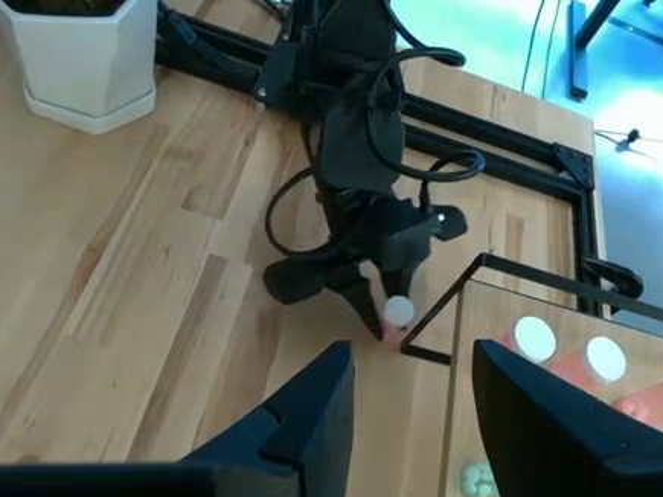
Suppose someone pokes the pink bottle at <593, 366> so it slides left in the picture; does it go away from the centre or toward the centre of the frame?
toward the centre
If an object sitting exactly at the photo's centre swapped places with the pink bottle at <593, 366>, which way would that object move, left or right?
right
